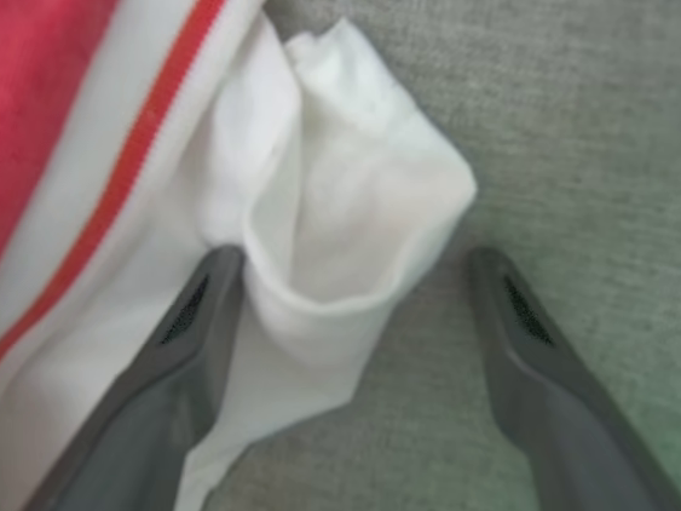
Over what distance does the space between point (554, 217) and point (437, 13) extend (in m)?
0.034

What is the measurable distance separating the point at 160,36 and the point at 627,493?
8.6cm

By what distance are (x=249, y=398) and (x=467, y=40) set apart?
65 mm

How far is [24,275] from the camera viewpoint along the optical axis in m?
0.097

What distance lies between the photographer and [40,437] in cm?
10.7

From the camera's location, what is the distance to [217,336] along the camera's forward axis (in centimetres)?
8.7

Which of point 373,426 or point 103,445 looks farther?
point 373,426

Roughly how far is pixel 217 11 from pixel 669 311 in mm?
79

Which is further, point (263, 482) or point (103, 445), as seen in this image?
point (263, 482)

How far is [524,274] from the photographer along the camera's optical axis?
87 mm

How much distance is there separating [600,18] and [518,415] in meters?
0.057

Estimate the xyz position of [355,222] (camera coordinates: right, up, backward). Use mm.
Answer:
(2, 5, -91)

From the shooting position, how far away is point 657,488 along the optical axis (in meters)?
0.065

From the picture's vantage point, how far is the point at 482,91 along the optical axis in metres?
0.085

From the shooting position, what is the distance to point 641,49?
0.080 m

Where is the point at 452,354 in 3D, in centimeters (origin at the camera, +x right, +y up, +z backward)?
(1.7, -1.5, -9.1)

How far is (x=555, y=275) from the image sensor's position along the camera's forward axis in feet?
0.283

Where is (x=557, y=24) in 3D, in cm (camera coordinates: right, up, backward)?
(3.1, 3.3, -8.2)

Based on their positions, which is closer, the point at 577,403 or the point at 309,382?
the point at 577,403

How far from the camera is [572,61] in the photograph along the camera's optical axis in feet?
0.270

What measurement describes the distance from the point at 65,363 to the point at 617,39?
104 mm
